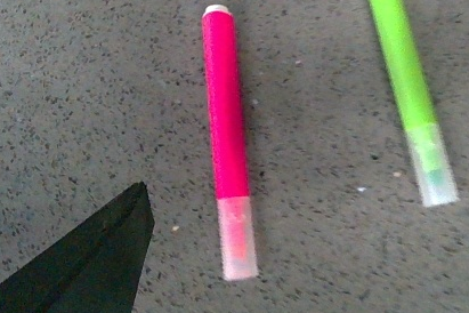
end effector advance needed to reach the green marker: 103 mm
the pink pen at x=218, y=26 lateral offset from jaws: 44 mm left
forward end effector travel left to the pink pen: 134 mm
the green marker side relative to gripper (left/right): right
